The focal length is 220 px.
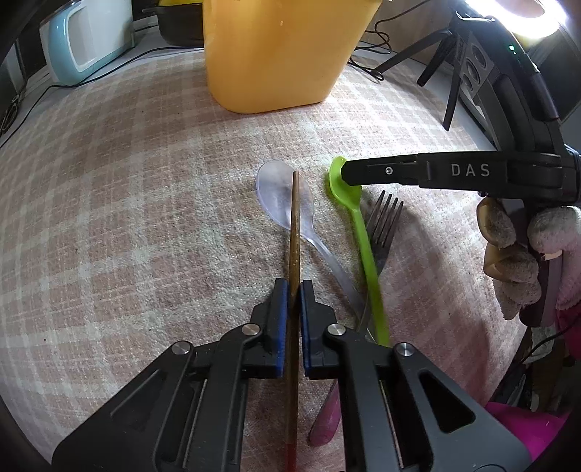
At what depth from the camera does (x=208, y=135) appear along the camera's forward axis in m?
0.158

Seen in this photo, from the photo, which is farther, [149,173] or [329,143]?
[329,143]

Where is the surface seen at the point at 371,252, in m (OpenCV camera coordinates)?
(0.055, 0.016, 0.147)

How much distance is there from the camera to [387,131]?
214mm

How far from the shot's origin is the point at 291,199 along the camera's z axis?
152 millimetres

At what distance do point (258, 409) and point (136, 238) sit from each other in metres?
0.127

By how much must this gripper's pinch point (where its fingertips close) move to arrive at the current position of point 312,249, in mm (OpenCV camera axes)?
(14, -22, 11)

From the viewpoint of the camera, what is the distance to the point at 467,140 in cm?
28.1

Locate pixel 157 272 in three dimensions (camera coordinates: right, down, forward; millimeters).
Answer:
(-79, 25, 114)

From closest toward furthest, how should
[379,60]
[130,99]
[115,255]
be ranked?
[115,255] < [130,99] < [379,60]

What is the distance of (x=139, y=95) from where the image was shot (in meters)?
0.163

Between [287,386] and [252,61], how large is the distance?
8.15 inches

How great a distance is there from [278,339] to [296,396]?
0.181ft

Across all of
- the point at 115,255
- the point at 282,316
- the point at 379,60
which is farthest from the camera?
the point at 379,60

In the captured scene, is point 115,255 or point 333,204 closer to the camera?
point 115,255

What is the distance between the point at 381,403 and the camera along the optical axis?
0.138 feet

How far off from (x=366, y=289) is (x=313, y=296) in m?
0.054

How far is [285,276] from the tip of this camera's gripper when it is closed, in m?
0.008

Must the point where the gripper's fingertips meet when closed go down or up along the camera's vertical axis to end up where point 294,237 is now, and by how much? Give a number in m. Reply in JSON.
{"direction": "up", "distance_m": 0.030}

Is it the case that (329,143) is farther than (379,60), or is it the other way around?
(379,60)

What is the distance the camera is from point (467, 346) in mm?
137

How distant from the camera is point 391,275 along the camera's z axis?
14.8 centimetres

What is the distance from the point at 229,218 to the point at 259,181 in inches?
1.38

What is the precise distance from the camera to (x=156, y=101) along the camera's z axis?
0.163 m

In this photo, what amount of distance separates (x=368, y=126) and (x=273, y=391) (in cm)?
24.5

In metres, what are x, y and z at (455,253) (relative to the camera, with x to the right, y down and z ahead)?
(0.159, 0.022, 0.172)

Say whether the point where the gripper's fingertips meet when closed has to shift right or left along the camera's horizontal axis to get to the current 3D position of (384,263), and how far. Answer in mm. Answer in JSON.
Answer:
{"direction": "right", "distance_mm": 67}
